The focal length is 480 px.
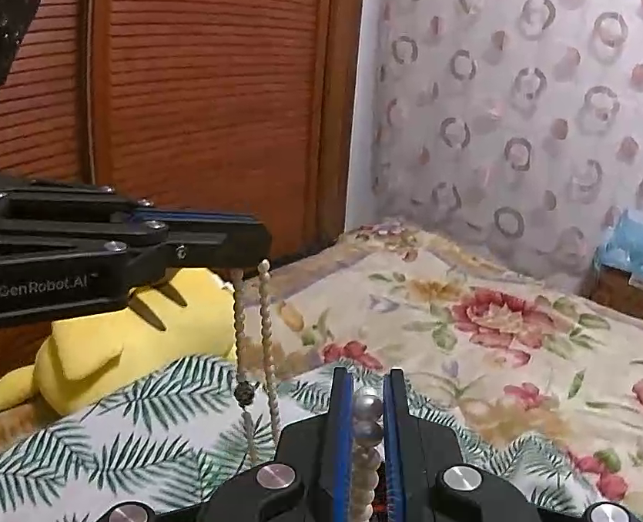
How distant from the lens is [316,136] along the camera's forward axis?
1395mm

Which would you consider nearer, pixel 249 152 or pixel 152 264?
pixel 152 264

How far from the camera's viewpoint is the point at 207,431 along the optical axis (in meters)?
0.450

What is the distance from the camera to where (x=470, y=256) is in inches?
57.62

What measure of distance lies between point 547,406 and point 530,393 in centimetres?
5.0

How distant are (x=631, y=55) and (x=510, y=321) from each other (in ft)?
4.203

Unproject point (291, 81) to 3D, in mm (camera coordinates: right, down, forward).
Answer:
(-90, -494, 1251)

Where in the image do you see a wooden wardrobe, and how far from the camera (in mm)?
(63, 18), 739 mm

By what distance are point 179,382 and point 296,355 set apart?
1.591 feet

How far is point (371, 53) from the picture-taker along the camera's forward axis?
86.51 inches

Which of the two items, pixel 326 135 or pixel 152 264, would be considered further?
pixel 326 135

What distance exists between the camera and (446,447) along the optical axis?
0.089 meters

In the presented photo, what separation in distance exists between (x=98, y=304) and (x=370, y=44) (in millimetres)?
2340

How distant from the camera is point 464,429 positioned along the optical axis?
2.627 feet

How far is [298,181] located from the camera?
141.2 cm

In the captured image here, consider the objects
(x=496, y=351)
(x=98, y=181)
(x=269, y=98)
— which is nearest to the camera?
(x=98, y=181)

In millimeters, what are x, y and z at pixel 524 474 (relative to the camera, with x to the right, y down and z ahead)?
(299, 322, 614)

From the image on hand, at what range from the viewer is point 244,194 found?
1253 millimetres
